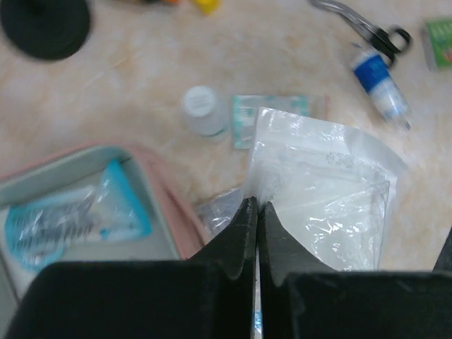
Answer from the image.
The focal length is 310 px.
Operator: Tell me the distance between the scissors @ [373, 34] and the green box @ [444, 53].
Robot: 0.087m
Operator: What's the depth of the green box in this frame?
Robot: 0.368m
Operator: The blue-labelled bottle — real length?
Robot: 0.125m
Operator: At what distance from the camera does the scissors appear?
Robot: 0.379m
